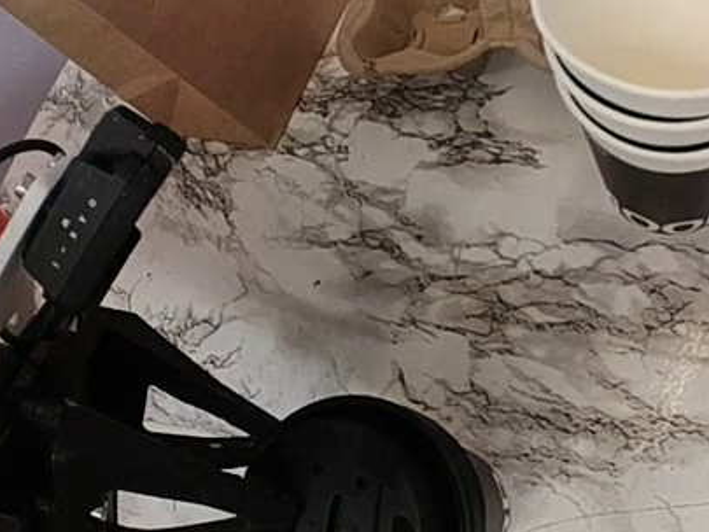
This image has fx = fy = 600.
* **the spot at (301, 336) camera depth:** 347 mm
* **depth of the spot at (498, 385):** 286 mm
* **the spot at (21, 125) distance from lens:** 639 mm
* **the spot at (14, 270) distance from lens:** 152 mm
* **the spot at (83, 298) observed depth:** 153 mm
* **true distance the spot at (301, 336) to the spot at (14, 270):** 209 mm
